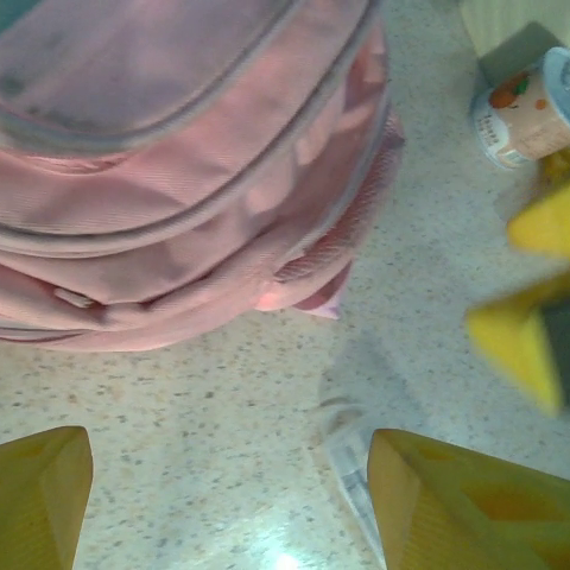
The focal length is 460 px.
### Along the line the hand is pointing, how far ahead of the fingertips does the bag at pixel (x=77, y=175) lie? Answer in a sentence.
Projected onto the approach axis, the distance from the fingertips to the bag at pixel (x=77, y=175) comes to 7 centimetres.

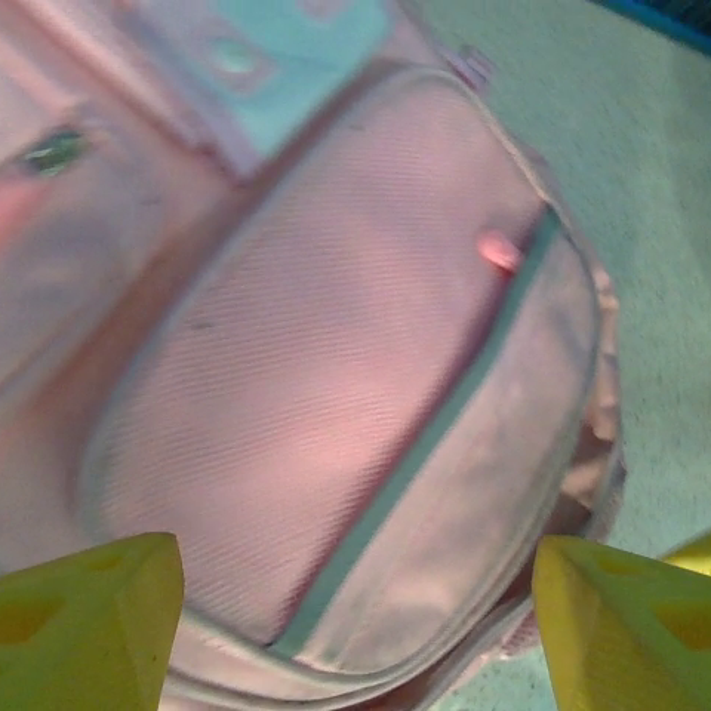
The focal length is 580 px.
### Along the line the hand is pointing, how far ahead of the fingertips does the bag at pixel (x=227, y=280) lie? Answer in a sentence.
Projected onto the approach axis, the distance from the fingertips to the bag at pixel (x=227, y=280) comes to 10 centimetres.

